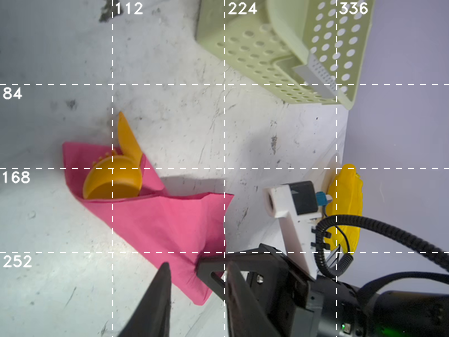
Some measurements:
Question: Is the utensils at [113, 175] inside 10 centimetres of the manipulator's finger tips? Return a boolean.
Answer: True

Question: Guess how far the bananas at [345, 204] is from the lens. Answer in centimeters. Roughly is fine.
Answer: The bananas at [345, 204] appears at a camera distance of 41 centimetres.

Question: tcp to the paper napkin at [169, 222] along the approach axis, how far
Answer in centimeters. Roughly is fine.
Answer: The fingertips would draw level with the paper napkin at [169, 222] after a forward move of 7 centimetres.

